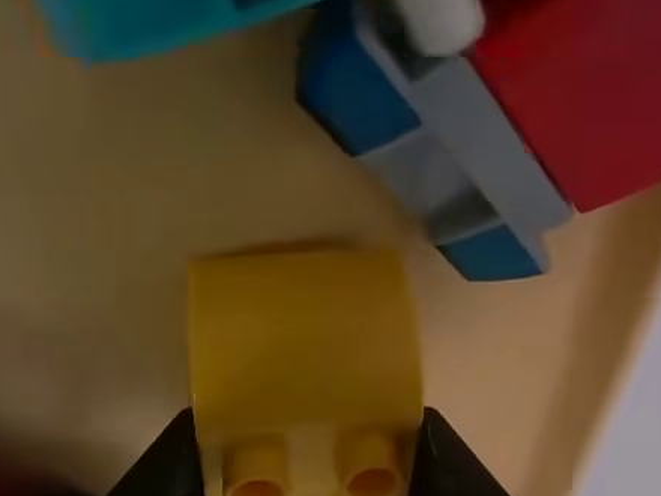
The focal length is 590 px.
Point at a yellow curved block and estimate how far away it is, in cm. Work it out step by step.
Position in the image: (308, 337)
Edge pixels: (195, 418), (422, 403)
Size in the image = sqrt((422 - 195)^2 + (418 - 403)^2) = 227 px
Real size: about 3.2 cm
Depth = focal length * real size / size in the image = 590 * 3.2 / 227 = 8.3 cm
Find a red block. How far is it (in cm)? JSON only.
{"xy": [643, 29], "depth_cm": 6.5}
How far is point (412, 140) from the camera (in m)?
0.076
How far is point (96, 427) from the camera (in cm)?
10.2
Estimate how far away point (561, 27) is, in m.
0.065
